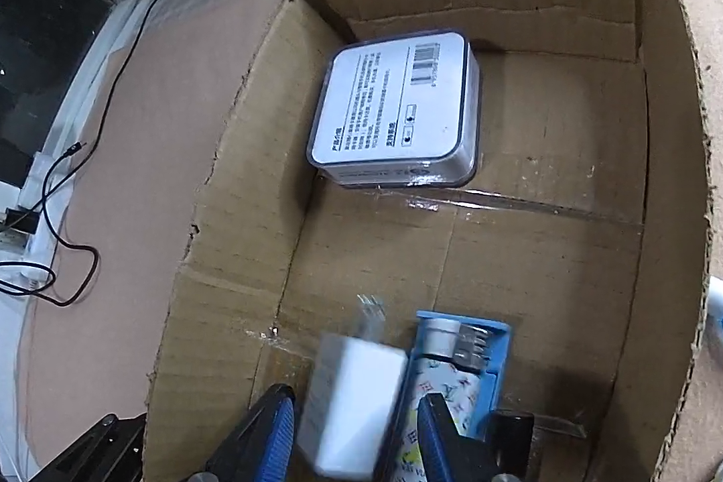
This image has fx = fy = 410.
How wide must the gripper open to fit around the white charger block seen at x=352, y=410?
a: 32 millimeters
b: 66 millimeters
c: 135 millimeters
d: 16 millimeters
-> a
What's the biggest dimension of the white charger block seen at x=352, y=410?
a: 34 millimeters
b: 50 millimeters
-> b
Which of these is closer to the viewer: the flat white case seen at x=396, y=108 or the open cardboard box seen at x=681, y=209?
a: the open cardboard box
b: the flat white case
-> a
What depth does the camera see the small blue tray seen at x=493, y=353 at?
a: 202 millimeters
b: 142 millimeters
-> b
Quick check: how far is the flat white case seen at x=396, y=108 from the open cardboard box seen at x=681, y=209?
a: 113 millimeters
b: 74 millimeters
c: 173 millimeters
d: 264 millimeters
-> a
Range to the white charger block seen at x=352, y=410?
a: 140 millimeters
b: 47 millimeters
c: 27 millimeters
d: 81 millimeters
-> a
